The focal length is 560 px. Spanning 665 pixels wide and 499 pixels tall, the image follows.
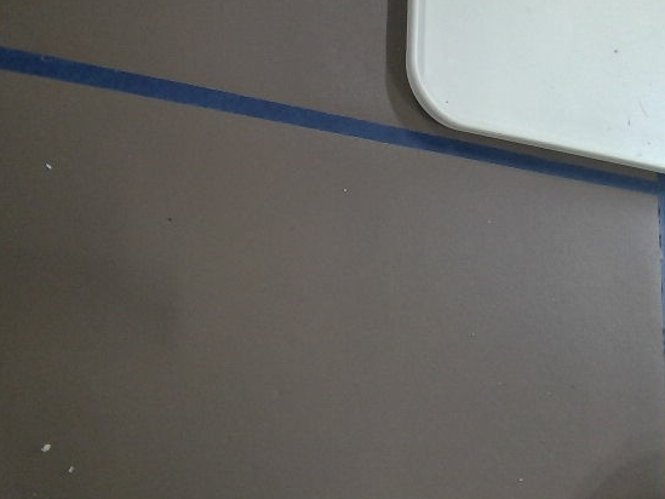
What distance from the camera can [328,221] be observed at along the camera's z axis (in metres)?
0.281

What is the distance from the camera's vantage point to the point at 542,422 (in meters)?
0.318

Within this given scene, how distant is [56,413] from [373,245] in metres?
0.162

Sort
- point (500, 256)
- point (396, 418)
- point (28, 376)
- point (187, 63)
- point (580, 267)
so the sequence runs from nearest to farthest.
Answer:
point (28, 376)
point (187, 63)
point (396, 418)
point (500, 256)
point (580, 267)

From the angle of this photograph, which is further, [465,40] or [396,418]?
[465,40]

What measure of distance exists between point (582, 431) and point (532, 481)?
1.75 inches

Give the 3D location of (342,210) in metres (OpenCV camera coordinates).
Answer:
(0.005, -0.020, 0.285)

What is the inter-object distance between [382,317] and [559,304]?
0.383 feet

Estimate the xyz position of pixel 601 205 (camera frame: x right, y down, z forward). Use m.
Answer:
(0.168, -0.028, 0.355)

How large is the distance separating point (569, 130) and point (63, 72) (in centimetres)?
28.2

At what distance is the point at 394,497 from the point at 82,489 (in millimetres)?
143

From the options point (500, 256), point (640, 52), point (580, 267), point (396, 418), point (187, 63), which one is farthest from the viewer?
point (640, 52)

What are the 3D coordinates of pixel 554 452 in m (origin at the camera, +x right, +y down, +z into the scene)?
(0.124, 0.114, 0.319)

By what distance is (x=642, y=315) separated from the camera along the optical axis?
1.174 feet

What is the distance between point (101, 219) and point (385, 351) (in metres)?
0.149

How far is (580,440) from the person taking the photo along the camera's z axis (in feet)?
1.072

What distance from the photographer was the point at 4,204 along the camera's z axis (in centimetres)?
22.6

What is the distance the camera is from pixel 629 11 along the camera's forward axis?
0.384 m

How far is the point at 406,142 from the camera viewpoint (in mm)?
304

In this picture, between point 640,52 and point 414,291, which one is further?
point 640,52

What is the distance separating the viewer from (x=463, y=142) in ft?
1.047

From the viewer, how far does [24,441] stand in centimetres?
22.0

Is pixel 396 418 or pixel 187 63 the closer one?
pixel 187 63
